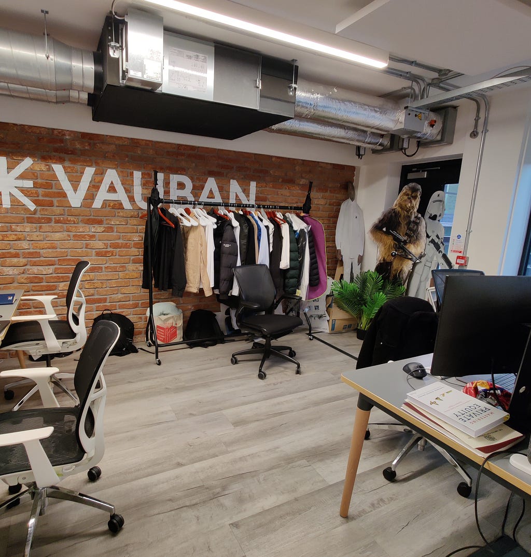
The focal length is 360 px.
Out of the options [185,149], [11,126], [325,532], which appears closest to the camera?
[325,532]

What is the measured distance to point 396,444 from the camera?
247cm

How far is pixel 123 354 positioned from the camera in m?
3.64

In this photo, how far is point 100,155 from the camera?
353 centimetres

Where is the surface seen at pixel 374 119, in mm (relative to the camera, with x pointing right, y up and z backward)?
(1062, 1546, -3486)

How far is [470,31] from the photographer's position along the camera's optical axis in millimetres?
2113

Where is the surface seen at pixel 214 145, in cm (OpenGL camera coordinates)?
(-56, 146, -396)

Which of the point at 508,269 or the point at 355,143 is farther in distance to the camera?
the point at 355,143

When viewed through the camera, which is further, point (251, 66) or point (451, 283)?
point (251, 66)

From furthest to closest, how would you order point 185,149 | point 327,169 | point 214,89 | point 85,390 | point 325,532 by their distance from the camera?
point 327,169 → point 185,149 → point 214,89 → point 325,532 → point 85,390

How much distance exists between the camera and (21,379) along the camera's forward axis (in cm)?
309

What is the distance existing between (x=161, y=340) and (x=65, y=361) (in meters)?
0.91

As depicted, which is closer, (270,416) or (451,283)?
(451,283)

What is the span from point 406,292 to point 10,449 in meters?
4.22

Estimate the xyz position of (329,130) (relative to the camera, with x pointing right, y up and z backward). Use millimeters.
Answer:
(676, 1557, -3781)

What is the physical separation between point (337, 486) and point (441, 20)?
2713mm

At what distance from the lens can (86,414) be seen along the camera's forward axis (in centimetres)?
159

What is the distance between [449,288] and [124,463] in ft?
6.73

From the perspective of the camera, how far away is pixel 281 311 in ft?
15.8

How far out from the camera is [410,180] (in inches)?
182

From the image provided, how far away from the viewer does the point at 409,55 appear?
2482mm

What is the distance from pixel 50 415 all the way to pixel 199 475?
0.89 metres

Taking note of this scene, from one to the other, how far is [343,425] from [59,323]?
7.99 feet
